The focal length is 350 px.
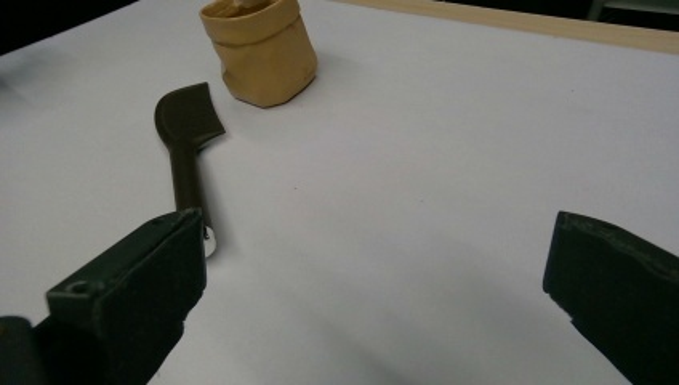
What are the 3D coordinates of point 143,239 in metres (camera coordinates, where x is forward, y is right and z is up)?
(0.071, -0.040, -0.010)

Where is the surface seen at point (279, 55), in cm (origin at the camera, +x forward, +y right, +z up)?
(27.7, -4.7, 10.9)

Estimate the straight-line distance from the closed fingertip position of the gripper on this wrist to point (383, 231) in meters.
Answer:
0.09

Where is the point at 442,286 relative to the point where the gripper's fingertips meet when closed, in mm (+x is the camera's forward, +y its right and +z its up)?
(60, 43, -40)

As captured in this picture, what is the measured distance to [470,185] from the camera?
0.698ft

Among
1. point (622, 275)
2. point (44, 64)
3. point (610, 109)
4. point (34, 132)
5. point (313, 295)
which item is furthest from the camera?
point (44, 64)

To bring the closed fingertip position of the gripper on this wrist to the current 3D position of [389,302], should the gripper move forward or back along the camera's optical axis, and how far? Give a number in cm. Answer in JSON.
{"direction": "forward", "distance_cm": 5.9}

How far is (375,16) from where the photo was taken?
0.40 metres

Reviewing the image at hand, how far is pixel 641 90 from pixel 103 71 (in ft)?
1.71

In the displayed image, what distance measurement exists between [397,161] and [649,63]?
0.22m

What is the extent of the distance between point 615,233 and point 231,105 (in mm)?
300

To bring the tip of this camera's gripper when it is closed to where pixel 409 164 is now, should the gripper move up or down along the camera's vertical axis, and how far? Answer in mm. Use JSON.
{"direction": "up", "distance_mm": 25}

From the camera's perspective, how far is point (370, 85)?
30.3 centimetres

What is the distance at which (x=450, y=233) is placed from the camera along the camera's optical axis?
0.19 metres

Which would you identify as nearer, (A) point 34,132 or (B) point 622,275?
(B) point 622,275

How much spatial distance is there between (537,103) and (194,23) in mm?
432

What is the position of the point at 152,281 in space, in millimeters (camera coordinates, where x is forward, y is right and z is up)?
(66, -36, -17)

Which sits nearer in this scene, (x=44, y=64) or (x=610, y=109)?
(x=610, y=109)

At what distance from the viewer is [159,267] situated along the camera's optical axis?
0.07 meters

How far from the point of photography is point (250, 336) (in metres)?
0.17

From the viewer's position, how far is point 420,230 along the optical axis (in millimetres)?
197

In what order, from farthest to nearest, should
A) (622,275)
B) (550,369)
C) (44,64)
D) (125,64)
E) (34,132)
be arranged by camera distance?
(44,64)
(125,64)
(34,132)
(550,369)
(622,275)

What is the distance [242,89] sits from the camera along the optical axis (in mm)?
295

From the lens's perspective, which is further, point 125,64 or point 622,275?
point 125,64

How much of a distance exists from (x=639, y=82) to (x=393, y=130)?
0.18 metres

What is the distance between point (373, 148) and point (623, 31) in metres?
0.29

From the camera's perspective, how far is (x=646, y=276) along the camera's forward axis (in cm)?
6.4
